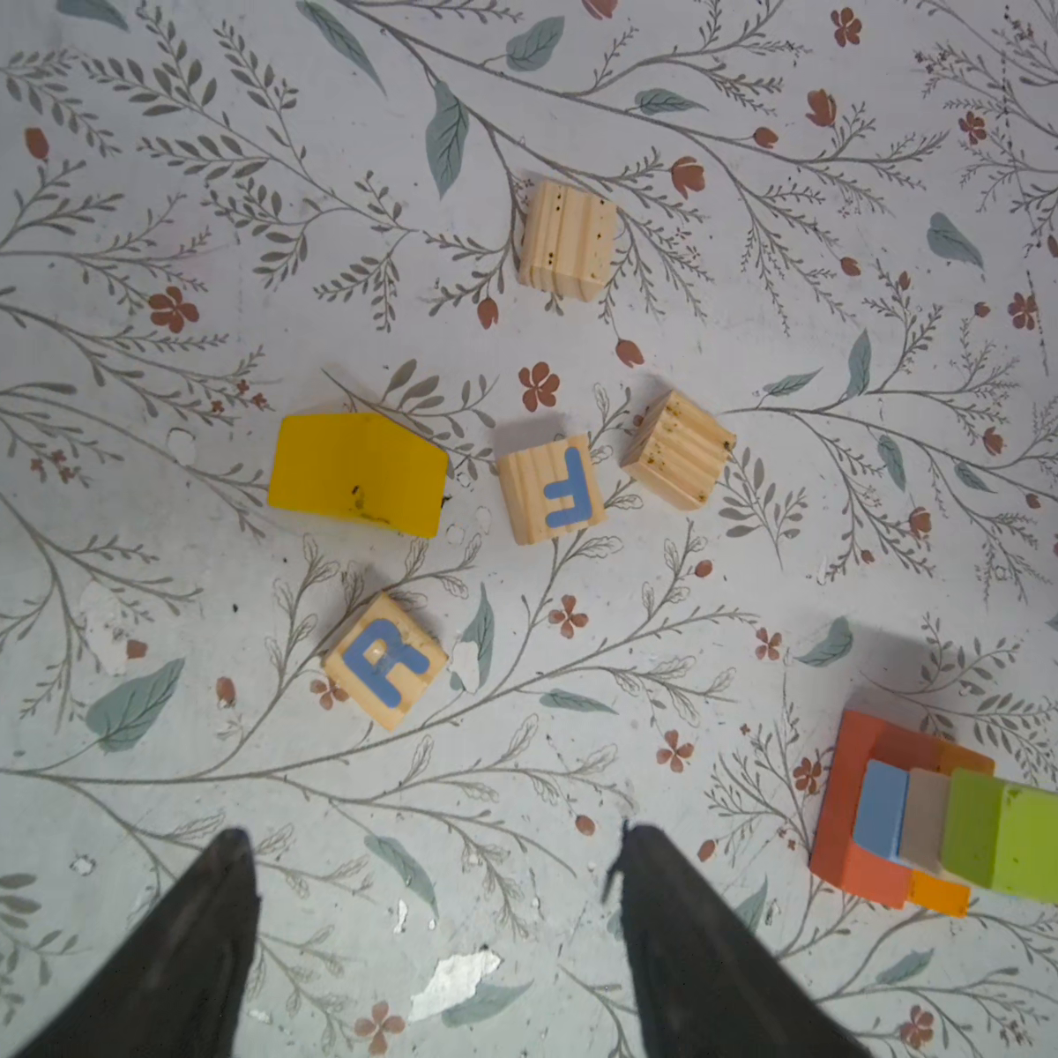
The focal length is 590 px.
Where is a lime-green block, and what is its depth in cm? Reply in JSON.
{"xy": [973, 799], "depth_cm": 18.4}
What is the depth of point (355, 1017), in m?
0.19
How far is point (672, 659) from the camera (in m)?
0.22
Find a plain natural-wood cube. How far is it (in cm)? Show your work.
Location: (680, 453)
Edges: (657, 494), (702, 410)
Apparent size = √((702 − 657)² + (494 − 410)²) = 95 px
Physical size ≈ 3.4 cm
Depth = focal length × physical size ÷ apparent size = 590 × 3.4 ÷ 95 = 21.1 cm
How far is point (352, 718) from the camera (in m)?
0.20
